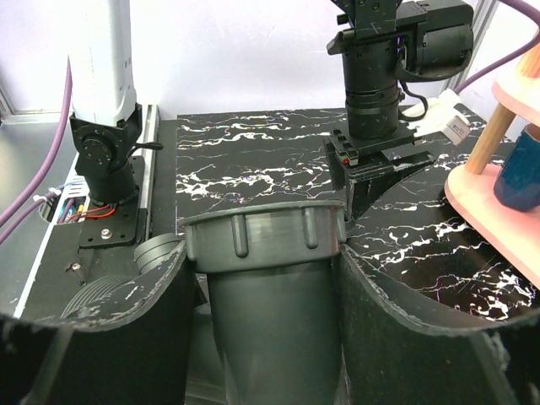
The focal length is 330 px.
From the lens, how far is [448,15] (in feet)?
0.991

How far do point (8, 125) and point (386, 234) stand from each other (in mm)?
727

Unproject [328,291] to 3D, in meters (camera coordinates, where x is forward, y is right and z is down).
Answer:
(0.119, 0.020, 0.031)

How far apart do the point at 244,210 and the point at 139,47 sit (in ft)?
2.174

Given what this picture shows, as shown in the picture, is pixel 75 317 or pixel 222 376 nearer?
pixel 75 317

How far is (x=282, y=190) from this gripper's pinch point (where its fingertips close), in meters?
0.392

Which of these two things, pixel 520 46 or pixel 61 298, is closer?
pixel 61 298

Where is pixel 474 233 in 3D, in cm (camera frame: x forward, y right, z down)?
(49.2, 30.2, 4.1)

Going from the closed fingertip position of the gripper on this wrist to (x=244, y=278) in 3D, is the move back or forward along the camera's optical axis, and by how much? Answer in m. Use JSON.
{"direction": "back", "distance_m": 0.039}

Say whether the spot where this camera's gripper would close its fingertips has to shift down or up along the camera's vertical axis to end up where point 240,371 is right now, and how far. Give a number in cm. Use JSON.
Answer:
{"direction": "down", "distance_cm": 3.7}

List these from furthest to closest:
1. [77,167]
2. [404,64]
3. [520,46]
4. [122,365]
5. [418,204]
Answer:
[520,46] > [418,204] > [77,167] > [404,64] > [122,365]

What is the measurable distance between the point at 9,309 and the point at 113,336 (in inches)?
15.84

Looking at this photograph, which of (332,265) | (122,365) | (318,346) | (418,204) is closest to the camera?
(122,365)

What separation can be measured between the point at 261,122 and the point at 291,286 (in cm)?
62.3

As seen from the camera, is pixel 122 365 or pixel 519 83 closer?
pixel 122 365

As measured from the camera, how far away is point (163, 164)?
1.914 ft

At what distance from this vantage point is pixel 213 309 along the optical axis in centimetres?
12.0

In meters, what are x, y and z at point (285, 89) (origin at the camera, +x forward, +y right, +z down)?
(0.749, 0.028, -0.264)

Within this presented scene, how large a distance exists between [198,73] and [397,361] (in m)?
0.715

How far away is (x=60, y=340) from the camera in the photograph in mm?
48

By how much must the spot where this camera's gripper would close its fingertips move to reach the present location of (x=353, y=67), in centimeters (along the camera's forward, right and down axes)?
(18.5, 8.3, -16.0)

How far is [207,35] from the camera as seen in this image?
0.643 m

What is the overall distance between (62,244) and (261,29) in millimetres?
525

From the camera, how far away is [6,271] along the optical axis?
1.298 feet

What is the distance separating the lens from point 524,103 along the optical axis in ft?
1.268

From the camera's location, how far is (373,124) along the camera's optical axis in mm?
362

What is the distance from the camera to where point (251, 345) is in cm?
11.0
